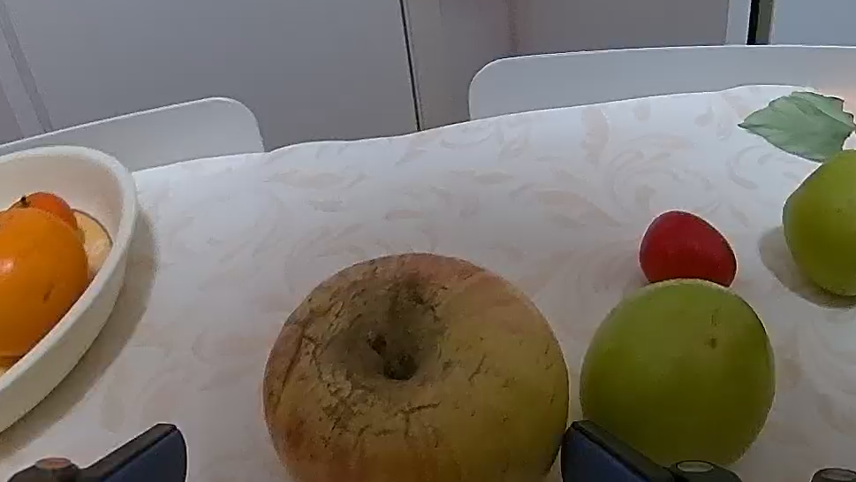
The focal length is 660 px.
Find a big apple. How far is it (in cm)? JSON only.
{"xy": [414, 396], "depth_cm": 13.2}
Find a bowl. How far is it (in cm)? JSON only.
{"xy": [99, 279], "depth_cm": 21.5}
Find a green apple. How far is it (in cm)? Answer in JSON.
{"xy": [677, 372], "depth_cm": 13.9}
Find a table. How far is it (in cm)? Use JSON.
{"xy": [470, 164], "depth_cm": 29.3}
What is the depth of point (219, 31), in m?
1.12
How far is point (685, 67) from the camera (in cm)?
29.1
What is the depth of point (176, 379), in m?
0.22
